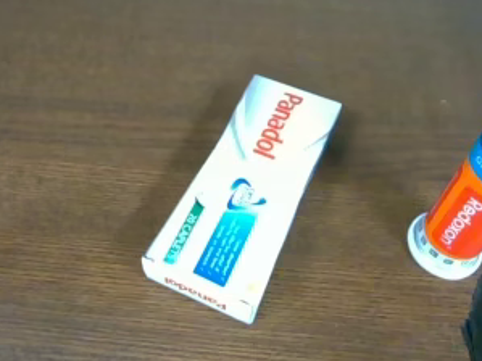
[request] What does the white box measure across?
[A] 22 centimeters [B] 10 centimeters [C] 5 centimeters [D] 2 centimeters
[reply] C
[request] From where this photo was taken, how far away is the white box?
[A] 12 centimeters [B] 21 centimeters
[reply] B
